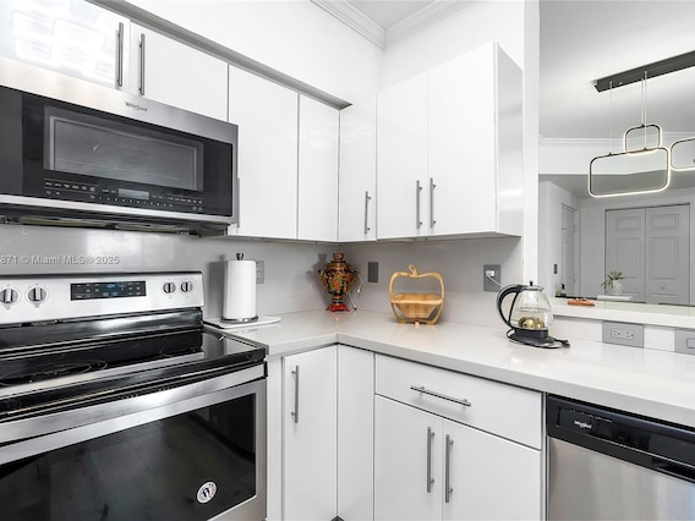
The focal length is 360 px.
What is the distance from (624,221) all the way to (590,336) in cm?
557

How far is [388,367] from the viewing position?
1.36 metres

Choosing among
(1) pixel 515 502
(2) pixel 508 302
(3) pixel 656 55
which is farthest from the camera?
(3) pixel 656 55

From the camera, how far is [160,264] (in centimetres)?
162

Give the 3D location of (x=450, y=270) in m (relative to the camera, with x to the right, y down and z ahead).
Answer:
(0.54, 0.05, 1.88)

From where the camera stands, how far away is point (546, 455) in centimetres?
98

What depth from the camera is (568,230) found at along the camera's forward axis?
561 cm

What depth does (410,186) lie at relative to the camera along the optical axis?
5.53ft

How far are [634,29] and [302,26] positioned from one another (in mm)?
2053

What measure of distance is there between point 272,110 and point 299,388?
4.11 ft

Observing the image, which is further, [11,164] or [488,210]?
[488,210]

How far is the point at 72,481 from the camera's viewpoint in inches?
34.5

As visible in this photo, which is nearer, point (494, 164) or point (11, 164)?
point (11, 164)

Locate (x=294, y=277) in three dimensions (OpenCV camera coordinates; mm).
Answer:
(-316, 98, 2133)

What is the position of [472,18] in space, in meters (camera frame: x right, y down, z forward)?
(0.63, -1.22, 1.80)

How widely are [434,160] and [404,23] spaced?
105cm

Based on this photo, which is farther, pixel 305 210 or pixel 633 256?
pixel 633 256

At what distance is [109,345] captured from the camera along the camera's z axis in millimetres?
1298

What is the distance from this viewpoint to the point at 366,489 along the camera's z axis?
56.3 inches

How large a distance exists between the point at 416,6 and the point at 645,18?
4.51 ft

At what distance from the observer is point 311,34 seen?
186 cm

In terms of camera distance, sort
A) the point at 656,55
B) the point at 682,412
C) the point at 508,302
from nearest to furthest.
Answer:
the point at 682,412 < the point at 508,302 < the point at 656,55

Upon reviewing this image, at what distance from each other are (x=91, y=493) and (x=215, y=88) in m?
1.44
